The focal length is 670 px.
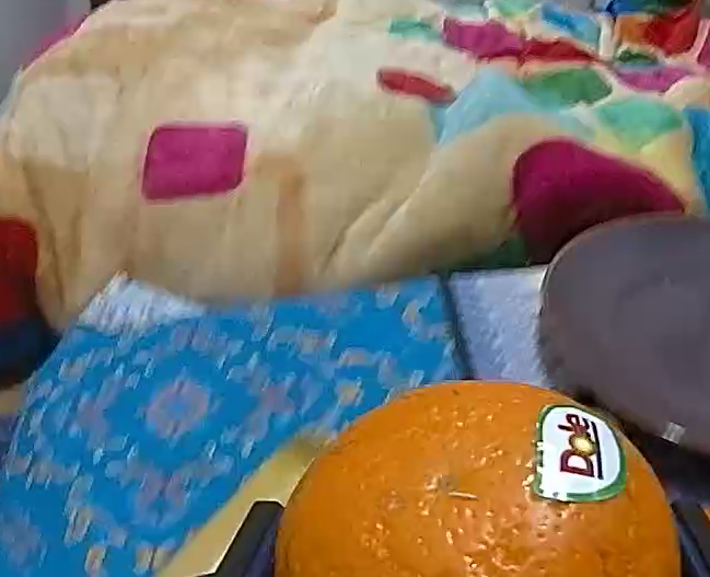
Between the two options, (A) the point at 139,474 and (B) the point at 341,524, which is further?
(A) the point at 139,474

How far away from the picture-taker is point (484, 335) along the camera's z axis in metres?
0.314

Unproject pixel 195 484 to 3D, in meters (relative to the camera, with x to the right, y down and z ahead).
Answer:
(-0.065, 0.076, 0.255)

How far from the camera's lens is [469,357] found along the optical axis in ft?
0.998

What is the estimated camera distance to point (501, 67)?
78.9cm

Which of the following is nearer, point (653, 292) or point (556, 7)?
point (653, 292)

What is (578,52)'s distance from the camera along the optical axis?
2.996 feet

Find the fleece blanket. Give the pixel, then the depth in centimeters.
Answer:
(434, 139), 57.3 centimeters

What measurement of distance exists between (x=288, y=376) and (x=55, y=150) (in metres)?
0.430

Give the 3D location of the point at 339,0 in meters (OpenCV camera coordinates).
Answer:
(-0.036, -0.426, 0.938)

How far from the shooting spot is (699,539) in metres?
0.086

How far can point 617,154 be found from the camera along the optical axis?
0.552 m

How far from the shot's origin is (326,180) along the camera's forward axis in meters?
0.535

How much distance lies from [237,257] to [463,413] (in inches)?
17.06

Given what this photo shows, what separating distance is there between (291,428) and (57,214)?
41.4 centimetres

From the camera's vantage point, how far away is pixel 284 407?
0.932 ft

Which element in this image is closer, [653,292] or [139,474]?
[139,474]

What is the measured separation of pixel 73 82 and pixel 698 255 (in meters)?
0.600
